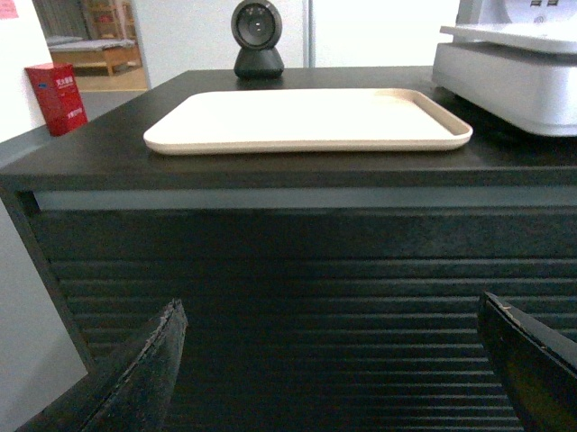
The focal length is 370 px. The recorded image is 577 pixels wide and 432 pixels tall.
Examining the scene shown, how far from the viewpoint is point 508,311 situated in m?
0.088

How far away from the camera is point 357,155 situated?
31.8 cm

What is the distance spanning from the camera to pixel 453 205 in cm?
30.6

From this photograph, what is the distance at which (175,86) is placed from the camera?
62.6 cm

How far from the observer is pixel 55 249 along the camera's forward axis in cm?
33.6

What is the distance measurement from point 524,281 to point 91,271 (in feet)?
1.340

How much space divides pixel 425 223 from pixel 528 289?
129 millimetres

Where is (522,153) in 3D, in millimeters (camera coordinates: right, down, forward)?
(193, -61, 309)

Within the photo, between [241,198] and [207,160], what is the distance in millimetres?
47

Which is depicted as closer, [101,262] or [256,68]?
[101,262]

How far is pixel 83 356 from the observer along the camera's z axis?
42.0cm

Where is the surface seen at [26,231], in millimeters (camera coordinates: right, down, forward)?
(-248, 7, 329)

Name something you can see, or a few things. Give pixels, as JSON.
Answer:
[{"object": "red box", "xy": [60, 98]}]

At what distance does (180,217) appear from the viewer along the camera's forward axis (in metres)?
0.313

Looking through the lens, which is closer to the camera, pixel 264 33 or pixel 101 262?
pixel 101 262

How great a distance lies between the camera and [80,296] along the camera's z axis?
0.362 m

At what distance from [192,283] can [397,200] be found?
0.203m

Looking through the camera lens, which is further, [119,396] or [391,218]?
[391,218]
